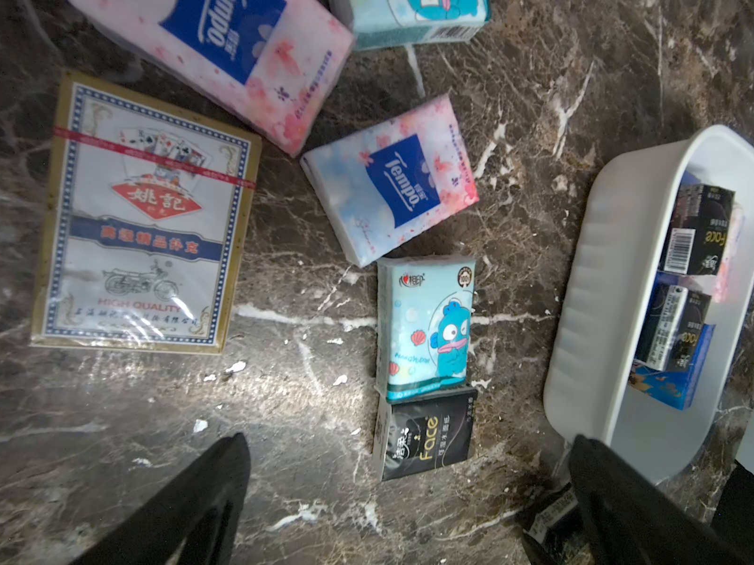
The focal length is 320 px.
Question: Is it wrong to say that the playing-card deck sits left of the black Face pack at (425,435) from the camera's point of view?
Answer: no

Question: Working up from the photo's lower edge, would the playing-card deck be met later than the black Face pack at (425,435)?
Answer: yes

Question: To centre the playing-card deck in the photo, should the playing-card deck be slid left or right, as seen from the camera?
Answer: right

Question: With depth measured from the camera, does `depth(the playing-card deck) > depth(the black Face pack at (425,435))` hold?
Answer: no

